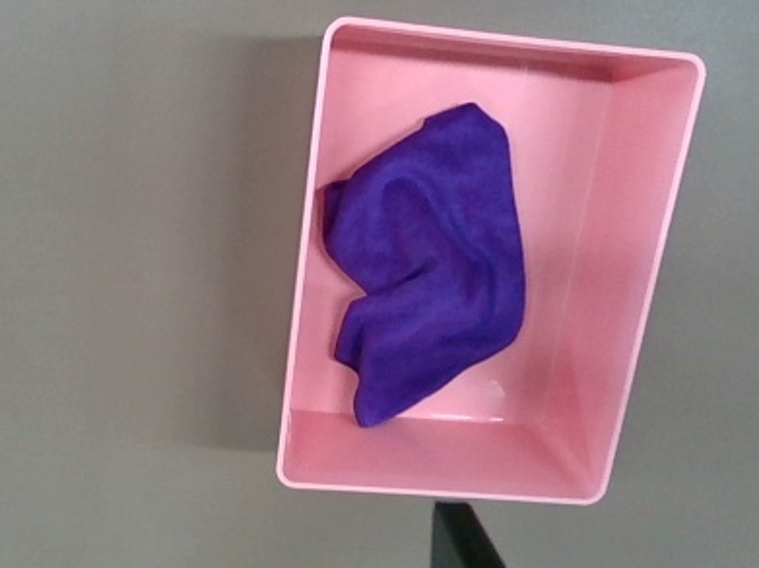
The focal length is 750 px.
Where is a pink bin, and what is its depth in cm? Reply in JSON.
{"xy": [598, 117], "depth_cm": 56.8}
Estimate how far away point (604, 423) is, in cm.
54.3
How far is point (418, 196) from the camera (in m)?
0.546
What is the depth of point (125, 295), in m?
0.592
